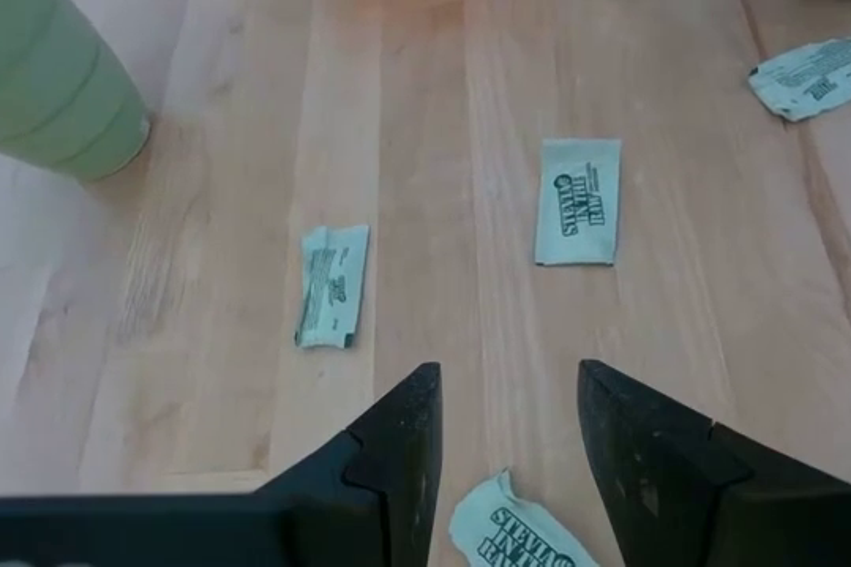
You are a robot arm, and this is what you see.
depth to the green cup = 9.4 in
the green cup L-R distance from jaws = 8.1 in to the left
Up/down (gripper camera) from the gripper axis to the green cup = up
